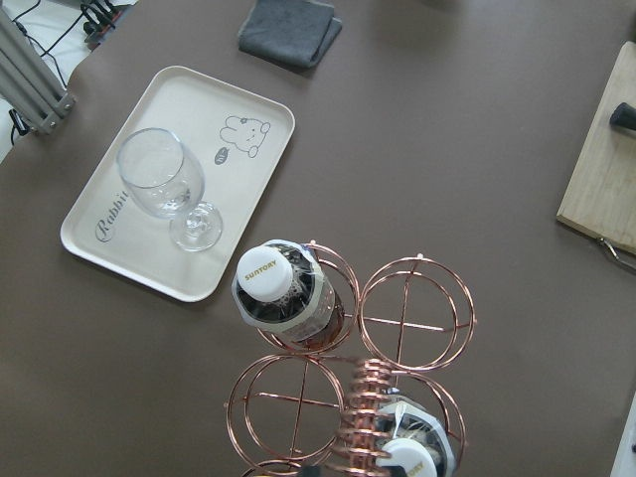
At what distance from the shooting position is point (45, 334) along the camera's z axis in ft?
1.87

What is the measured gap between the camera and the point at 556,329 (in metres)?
0.58

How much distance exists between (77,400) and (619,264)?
27.73 inches

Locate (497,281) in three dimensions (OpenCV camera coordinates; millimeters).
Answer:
(231, 52, 599)

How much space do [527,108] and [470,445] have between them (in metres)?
0.47

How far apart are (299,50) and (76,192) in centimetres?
37.4

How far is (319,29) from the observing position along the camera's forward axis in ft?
2.28

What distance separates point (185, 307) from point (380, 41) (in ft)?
1.59

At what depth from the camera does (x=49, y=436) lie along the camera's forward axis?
53.5cm

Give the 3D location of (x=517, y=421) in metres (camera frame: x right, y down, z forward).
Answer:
(0.236, 0.215, 0.549)

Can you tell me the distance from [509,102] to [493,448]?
47.2 centimetres

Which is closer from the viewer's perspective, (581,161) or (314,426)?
(314,426)

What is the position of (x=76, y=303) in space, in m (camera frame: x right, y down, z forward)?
(-0.305, 0.078, 0.581)

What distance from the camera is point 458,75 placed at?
68.9cm

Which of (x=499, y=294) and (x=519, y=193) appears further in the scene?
(x=519, y=193)

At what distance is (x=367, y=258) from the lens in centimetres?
60.6

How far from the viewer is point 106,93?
0.67 m

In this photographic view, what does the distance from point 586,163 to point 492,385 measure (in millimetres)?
335

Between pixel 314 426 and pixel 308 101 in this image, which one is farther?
pixel 308 101

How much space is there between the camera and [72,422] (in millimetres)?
541

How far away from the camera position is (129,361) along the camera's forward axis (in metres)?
0.56
